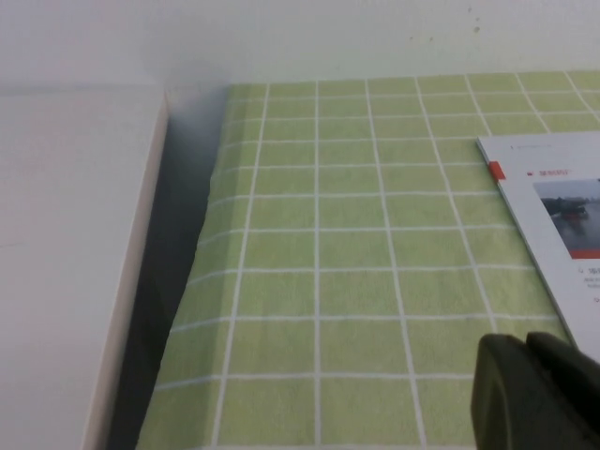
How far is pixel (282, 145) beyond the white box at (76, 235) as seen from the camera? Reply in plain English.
Pixel (282, 145) sits 8.2 cm further back.
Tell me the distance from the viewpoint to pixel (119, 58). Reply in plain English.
Close to 56.5 cm.
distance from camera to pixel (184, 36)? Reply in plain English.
Pixel (184, 36) sits about 55.1 cm away.
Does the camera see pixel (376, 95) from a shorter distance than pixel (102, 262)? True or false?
false
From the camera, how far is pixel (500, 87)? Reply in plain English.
Depth: 54.8 cm.
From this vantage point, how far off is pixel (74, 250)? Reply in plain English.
I'd estimate 39.3 cm.
